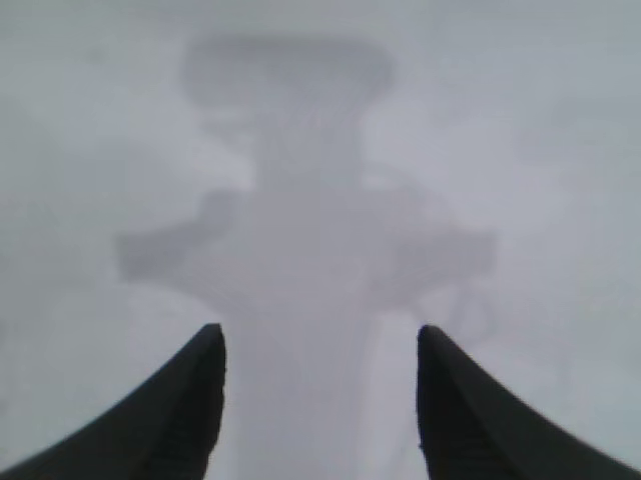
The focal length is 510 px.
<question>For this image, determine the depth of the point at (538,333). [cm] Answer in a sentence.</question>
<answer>Along the camera's viewing axis, the point at (538,333) is 26.2cm out.</answer>
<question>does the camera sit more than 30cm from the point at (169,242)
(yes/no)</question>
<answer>no</answer>
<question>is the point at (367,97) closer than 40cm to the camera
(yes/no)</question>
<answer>yes</answer>
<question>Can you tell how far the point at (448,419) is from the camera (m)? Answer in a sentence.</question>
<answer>In this image, the depth of the point at (448,419) is roughly 0.099m.</answer>
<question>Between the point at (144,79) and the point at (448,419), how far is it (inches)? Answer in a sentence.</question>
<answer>A straight line from the point at (448,419) to the point at (144,79) would be 7.6in long.</answer>
